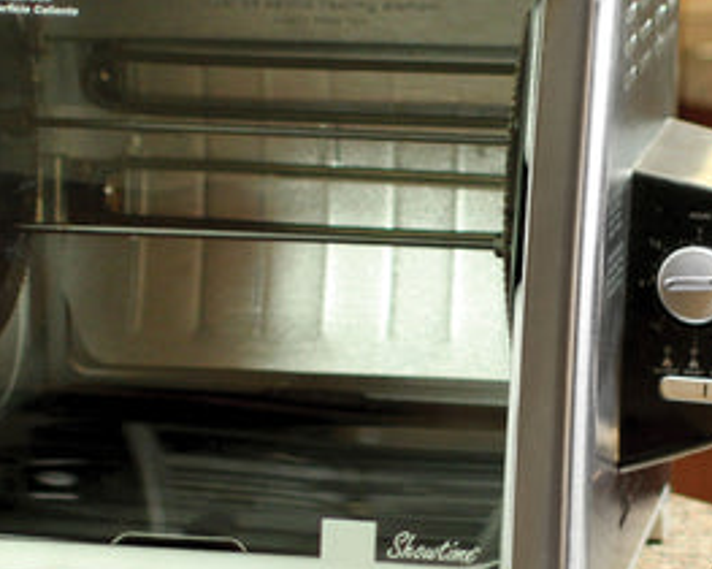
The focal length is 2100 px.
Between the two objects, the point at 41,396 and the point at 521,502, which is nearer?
the point at 521,502

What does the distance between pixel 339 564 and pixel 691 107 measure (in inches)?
59.8

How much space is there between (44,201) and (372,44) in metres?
0.18

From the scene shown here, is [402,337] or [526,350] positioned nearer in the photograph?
[526,350]

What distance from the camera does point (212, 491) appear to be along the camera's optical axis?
3.34 ft

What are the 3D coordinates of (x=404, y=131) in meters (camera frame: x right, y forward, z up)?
(0.02, 1.03, 0.07)

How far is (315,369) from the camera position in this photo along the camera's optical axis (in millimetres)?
1139

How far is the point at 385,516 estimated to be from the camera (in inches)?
38.1

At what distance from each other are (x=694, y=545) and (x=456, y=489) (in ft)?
0.72

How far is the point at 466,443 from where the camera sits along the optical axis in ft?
3.51

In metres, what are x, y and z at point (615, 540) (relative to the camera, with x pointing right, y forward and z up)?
(0.13, 1.02, -0.13)

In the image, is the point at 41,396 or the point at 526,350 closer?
the point at 526,350

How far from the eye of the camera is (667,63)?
3.67 ft

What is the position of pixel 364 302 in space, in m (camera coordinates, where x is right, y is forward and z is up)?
(0.00, 1.14, -0.01)

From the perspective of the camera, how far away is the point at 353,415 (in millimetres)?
1115

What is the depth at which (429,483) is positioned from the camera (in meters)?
1.01

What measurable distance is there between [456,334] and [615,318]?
0.19m

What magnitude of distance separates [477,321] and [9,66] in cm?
28

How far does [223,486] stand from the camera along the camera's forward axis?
40.3 inches

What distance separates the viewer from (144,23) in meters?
1.06

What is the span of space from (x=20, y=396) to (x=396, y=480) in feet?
0.75
